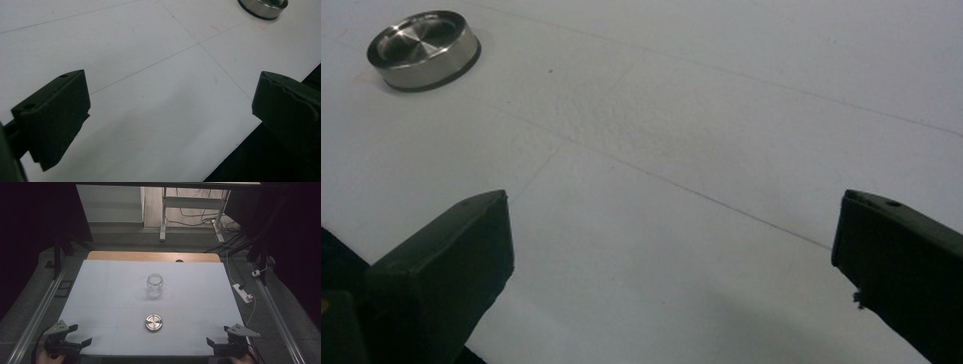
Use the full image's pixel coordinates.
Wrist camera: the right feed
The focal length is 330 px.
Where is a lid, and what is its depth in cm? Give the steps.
Location: (426, 50)
Endpoints: (380, 73), (470, 28)
Apparent span = √((470 - 380)² + (73 - 28)²) = 101 px
True span ≈ 6.7 cm
Depth = focal length · true span / apparent span = 330 · 6.7 / 101 = 21.9 cm
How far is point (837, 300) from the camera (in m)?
0.131
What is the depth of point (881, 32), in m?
0.218
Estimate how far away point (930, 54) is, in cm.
20.2
